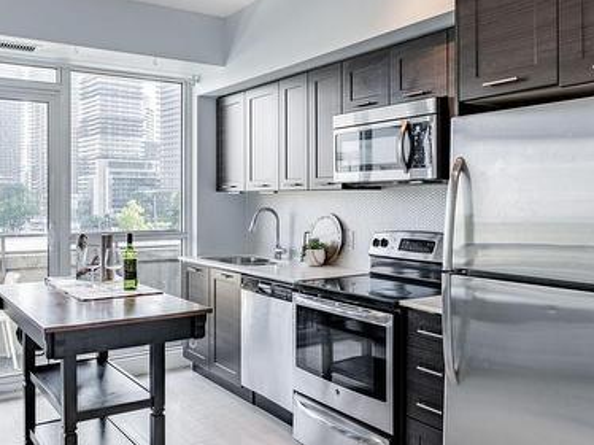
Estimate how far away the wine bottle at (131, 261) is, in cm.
309.4
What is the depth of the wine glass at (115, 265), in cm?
339.3
